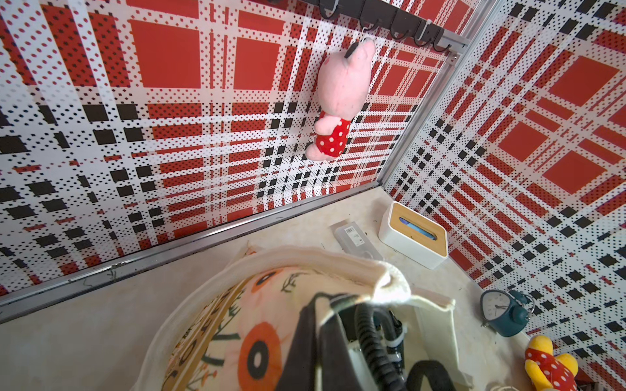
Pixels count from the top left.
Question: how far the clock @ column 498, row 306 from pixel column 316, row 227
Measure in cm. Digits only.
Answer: 48.4

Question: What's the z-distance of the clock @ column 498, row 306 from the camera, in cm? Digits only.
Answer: 54.0

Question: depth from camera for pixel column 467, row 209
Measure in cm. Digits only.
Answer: 69.1

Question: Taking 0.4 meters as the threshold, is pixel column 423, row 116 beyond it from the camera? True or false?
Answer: True

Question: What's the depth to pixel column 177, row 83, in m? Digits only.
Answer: 0.297

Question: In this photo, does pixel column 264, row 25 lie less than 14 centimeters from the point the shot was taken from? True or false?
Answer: False

